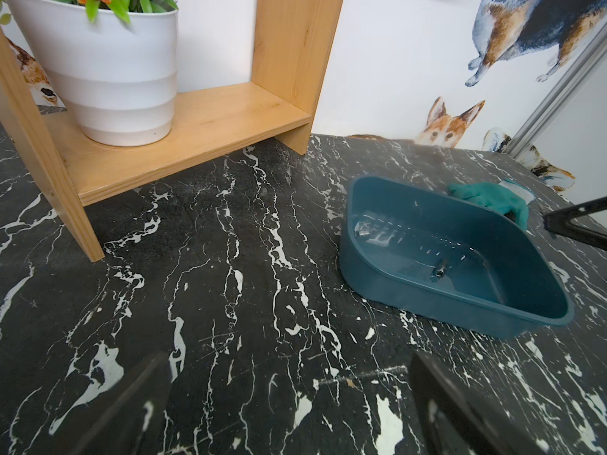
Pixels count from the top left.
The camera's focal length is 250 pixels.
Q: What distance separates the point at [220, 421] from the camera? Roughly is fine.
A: 193 millimeters
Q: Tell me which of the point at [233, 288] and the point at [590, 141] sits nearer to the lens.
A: the point at [233, 288]
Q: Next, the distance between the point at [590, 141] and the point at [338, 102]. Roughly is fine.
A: 600 millimeters
